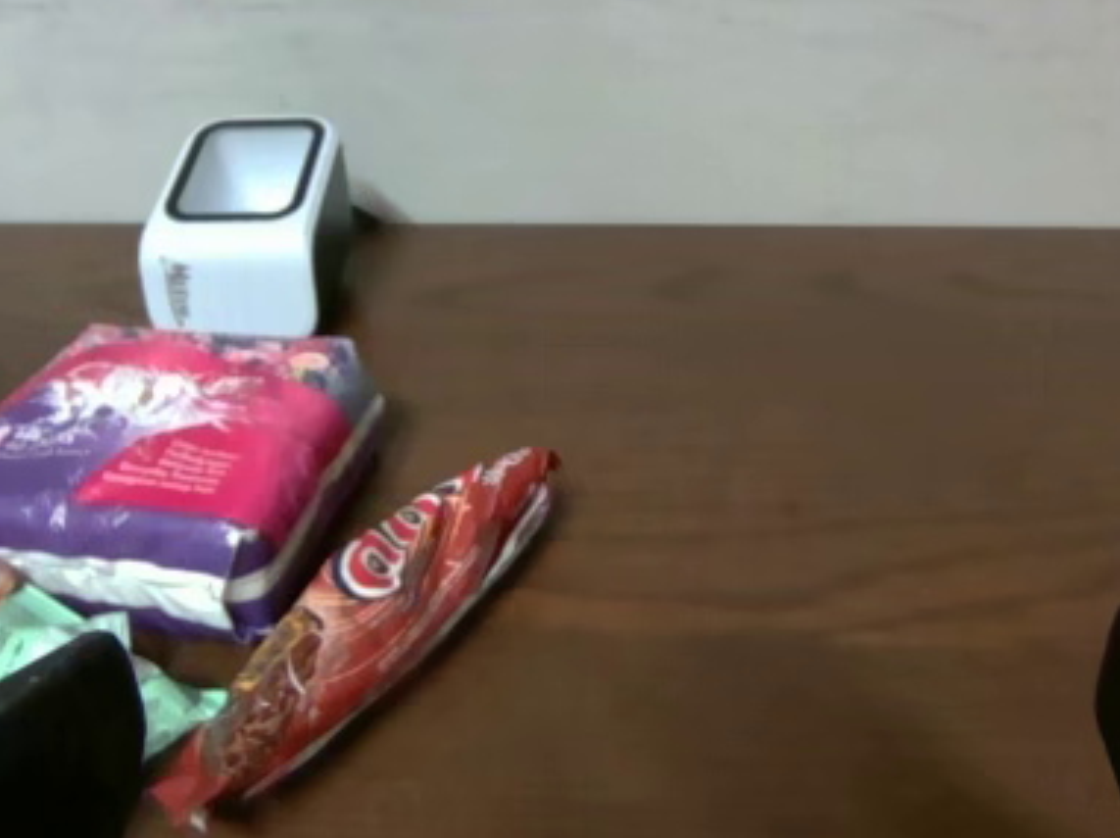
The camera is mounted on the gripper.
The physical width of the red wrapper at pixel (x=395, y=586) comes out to 37 mm.
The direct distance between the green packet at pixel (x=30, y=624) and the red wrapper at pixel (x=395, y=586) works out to 108 mm.
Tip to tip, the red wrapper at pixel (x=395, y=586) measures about 157 mm.
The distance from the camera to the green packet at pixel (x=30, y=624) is 284 mm.
